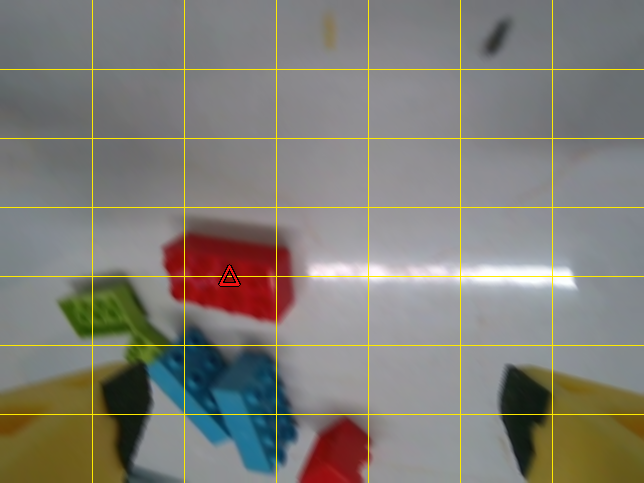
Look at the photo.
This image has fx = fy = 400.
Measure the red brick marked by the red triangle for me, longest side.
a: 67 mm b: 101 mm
a

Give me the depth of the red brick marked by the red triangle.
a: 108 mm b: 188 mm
b

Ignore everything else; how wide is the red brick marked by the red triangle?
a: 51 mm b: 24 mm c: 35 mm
c

